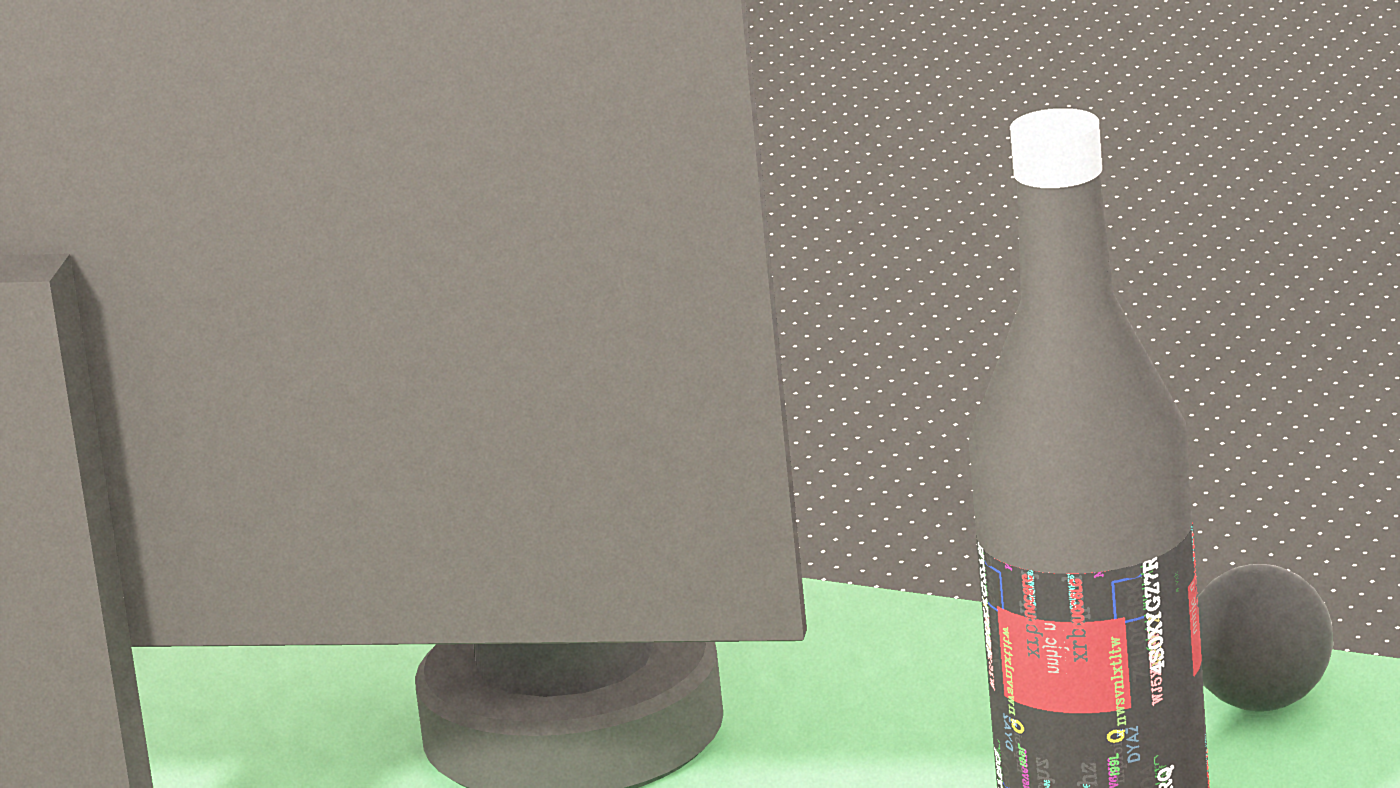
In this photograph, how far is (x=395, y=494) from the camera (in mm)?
1799

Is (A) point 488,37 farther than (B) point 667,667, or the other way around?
(B) point 667,667

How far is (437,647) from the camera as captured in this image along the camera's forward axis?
2.027 meters

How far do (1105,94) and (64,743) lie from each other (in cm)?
357.5

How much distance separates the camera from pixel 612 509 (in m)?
1.786

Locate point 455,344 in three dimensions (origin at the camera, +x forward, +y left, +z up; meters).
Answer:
(1.771, 0.084, 0.017)

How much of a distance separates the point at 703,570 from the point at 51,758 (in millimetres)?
248

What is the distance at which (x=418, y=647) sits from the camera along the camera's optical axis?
2.109m

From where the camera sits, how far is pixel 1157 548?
5.811ft

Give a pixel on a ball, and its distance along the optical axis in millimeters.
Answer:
[1262,637], 1952 millimeters

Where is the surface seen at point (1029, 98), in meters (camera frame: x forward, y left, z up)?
(5.332, -0.343, 0.307)

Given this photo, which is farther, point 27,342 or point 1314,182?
point 1314,182

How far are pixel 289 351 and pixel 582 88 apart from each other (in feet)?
0.486

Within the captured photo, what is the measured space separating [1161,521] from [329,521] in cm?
29.2

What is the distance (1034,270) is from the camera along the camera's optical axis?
1.750 m

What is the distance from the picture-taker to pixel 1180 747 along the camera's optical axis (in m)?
1.805

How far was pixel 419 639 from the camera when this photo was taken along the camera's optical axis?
71.69 inches
